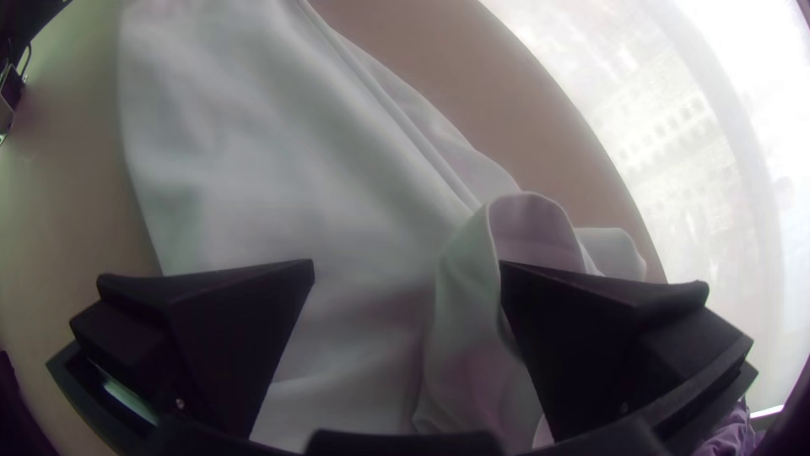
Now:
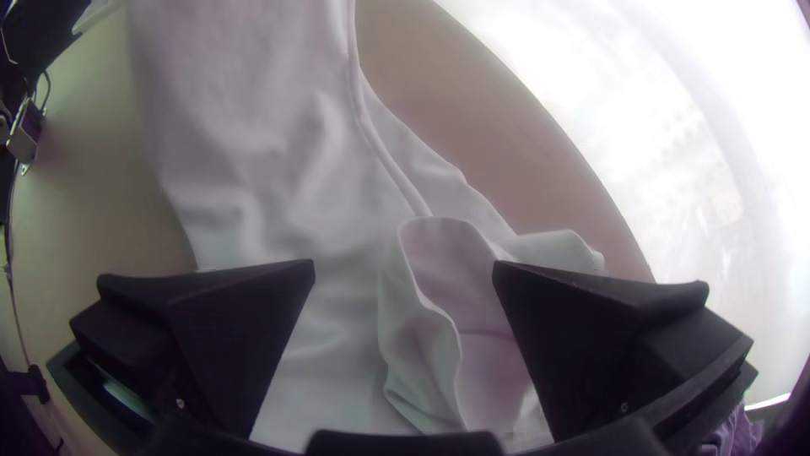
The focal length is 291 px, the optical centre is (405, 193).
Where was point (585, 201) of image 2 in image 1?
[606, 187]
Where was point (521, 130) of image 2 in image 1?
[541, 106]
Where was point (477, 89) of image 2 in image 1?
[495, 59]
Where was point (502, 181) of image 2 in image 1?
[525, 159]
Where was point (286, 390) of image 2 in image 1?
hidden
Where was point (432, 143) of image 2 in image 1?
[449, 110]
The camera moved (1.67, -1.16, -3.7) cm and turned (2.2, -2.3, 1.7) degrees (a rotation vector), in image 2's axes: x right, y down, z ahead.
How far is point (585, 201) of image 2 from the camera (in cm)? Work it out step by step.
Match in image 1: (606, 187)
Lens distortion: too large to triangulate
Depth by eye ~ 27.0 cm
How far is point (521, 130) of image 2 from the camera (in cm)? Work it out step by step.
Match in image 1: (541, 106)
Lens distortion: too large to triangulate
Depth by eye ~ 28.6 cm
